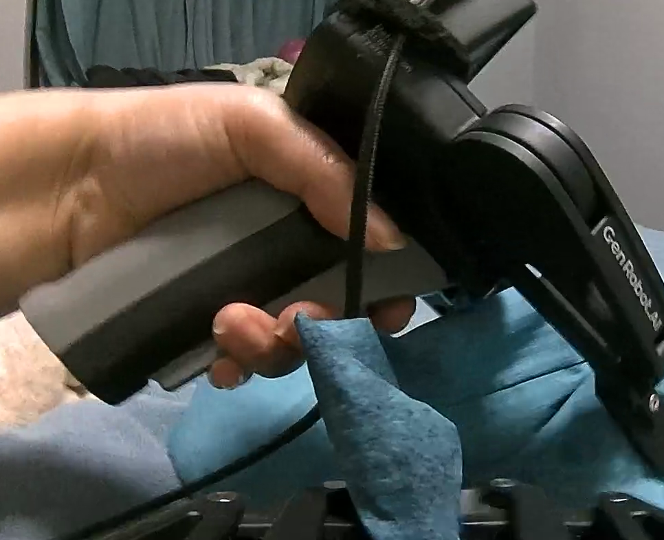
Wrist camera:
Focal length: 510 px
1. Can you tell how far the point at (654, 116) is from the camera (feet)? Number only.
6.7
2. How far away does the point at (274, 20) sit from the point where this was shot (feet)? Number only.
7.2
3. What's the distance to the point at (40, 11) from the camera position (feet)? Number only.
5.6
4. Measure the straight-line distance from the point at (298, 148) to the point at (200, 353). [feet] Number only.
0.2
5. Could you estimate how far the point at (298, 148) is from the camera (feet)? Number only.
0.5
